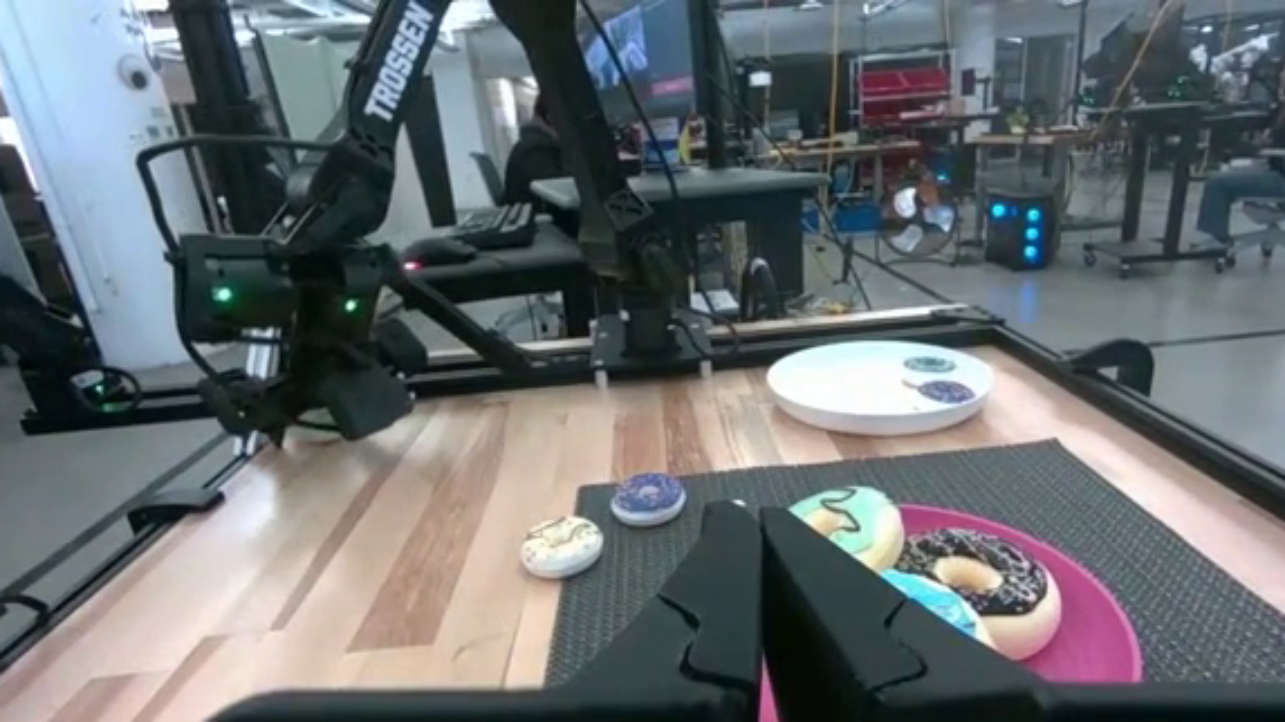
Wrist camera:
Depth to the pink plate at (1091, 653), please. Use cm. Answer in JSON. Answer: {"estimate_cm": 31.3}
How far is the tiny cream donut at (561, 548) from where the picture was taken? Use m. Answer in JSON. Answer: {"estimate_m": 0.428}
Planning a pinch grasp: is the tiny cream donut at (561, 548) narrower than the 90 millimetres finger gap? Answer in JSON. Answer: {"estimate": true}
